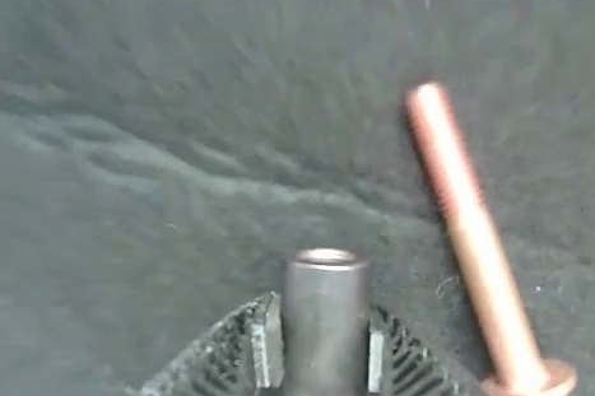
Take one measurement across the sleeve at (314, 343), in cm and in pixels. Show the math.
Real size ≈ 1.7 cm
Edges: (284, 343), (367, 343)
Size in pixels = 367 - 284 = 83 px
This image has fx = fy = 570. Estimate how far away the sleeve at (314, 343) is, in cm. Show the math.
Distance from the camera = focal length * real size / size in pixels = 570 * 1.7 / 83 = 11.7 cm
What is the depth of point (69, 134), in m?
0.140
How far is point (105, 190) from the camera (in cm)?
14.2
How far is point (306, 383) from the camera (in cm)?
12.0
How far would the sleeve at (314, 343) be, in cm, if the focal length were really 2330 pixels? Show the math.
Distance from the camera = focal length * real size / size in pixels = 2330 * 1.7 / 83 = 47.7 cm
